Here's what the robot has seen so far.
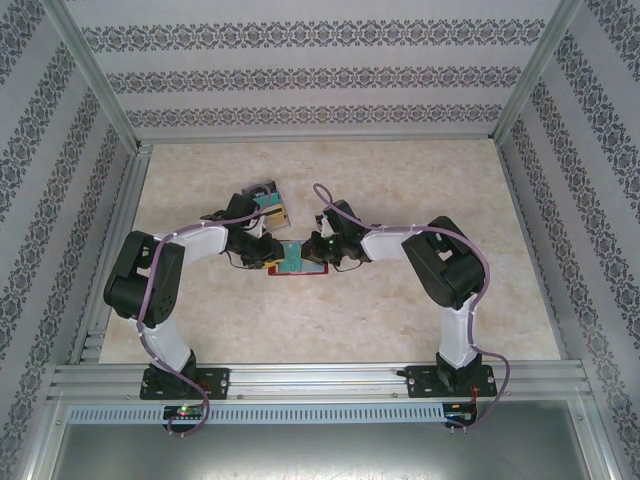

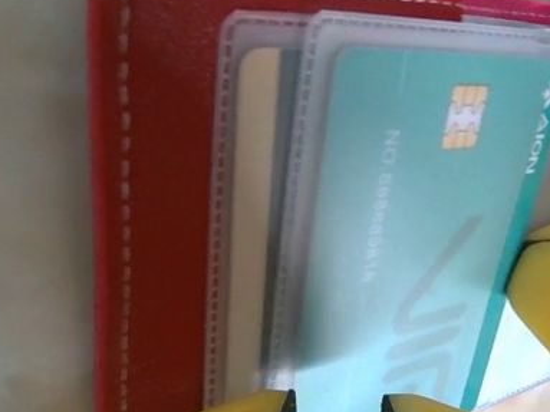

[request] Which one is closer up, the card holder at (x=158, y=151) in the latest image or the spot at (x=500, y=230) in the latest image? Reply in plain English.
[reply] That's the card holder at (x=158, y=151) in the latest image.
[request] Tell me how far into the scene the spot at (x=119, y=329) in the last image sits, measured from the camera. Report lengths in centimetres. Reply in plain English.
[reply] That's 8.2 cm.
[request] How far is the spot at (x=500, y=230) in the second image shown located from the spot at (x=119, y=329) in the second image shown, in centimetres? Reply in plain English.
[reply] That's roughly 7.7 cm.
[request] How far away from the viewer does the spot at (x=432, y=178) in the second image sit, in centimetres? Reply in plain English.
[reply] That's 9.7 cm.
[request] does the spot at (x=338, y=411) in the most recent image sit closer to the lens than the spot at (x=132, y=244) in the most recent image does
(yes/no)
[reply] no
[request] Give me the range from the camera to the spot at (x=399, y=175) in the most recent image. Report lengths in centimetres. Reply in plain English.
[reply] 9.4 cm or so.
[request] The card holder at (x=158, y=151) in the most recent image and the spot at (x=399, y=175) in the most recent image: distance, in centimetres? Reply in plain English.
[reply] Somewhere around 4.1 cm.
